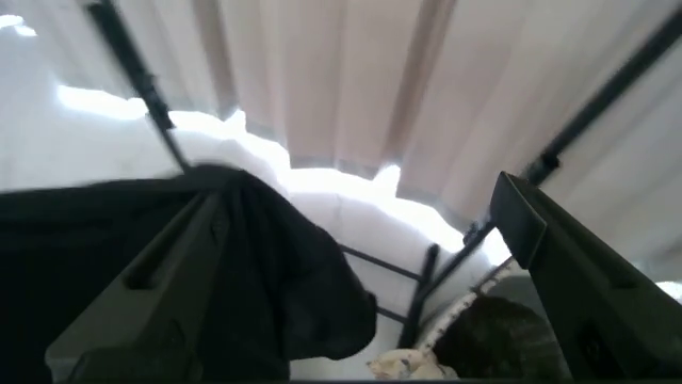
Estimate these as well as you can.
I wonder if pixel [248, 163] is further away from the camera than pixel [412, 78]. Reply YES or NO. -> YES
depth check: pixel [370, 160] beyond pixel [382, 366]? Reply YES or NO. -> YES
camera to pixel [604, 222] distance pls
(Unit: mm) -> 1004
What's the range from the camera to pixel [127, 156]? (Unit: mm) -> 1233
